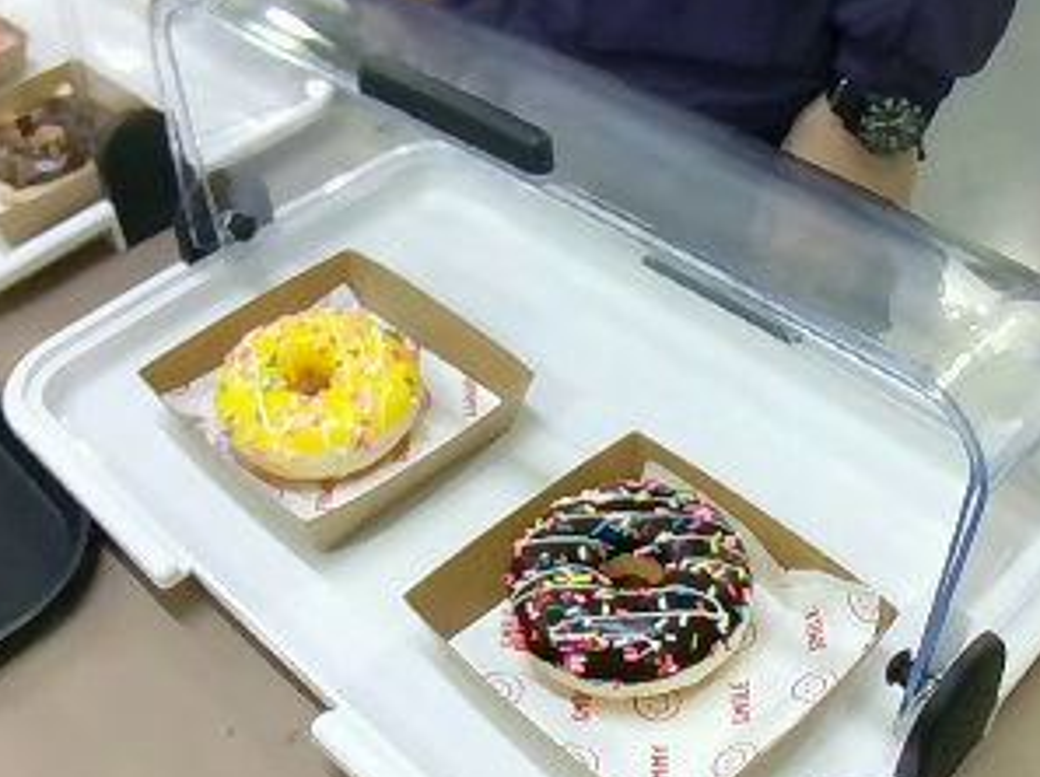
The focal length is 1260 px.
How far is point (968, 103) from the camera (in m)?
2.498
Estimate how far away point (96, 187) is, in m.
0.724
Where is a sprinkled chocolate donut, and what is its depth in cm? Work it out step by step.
Pixel: (628, 582)
Endpoints: (509, 588), (751, 588)
Apparent size = 751 - 509 = 242 px
Physical size: about 9.1 cm
Distance = focal length * physical size / apparent size = 1260 * 9.1 / 242 = 47.4 cm
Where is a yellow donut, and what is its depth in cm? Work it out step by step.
Pixel: (323, 397)
Endpoints: (222, 419), (419, 370)
Apparent size = sqrt((419 - 222)^2 + (419 - 370)^2) = 203 px
Physical size: about 9.2 cm
Distance = focal length * physical size / apparent size = 1260 * 9.2 / 203 = 57.1 cm
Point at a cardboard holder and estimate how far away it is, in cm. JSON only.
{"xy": [418, 316], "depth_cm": 61.2}
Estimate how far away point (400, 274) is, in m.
0.620
